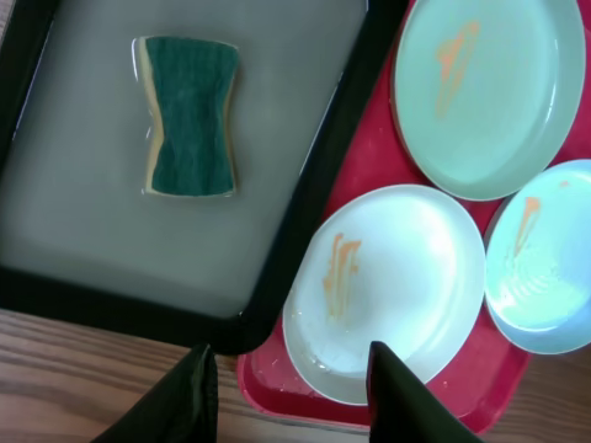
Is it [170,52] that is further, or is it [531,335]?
[531,335]

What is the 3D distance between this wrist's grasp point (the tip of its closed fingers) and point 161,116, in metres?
0.177

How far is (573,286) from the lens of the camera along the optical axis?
41.0 cm

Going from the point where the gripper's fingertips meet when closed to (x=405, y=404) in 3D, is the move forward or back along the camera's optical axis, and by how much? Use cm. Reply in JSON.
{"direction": "back", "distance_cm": 3.0}

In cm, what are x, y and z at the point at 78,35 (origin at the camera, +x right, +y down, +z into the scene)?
(-12.2, -10.5, 22.2)

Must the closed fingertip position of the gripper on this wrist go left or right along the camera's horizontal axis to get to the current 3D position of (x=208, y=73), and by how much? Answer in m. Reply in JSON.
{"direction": "left", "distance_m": 0.047}

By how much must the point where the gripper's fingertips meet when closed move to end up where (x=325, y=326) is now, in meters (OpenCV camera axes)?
(0.026, 0.050, 0.225)

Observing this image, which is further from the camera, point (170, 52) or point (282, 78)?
point (282, 78)

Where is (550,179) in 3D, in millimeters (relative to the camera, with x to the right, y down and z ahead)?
(226, -38, 352)

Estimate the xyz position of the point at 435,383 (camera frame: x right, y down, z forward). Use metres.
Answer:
(0.134, 0.156, 0.382)

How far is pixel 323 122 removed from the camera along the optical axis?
282 mm

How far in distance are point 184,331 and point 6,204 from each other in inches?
5.11

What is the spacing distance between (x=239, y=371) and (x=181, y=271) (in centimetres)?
8.6

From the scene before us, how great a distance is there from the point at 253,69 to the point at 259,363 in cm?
21.3

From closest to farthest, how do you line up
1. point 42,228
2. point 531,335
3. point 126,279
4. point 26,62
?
point 26,62 < point 42,228 < point 126,279 < point 531,335

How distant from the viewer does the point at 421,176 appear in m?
0.324

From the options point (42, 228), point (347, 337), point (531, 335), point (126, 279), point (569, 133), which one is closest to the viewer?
point (42, 228)

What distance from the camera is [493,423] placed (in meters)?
0.405

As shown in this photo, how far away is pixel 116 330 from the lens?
0.244 metres

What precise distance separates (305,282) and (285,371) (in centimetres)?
7.5

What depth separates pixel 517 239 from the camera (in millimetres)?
369

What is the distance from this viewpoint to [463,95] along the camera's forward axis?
1.046ft

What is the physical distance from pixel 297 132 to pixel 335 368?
0.639 feet

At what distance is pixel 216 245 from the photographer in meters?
0.276

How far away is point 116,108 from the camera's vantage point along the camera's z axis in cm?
23.6

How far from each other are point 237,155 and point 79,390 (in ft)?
0.630

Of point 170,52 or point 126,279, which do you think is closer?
point 170,52
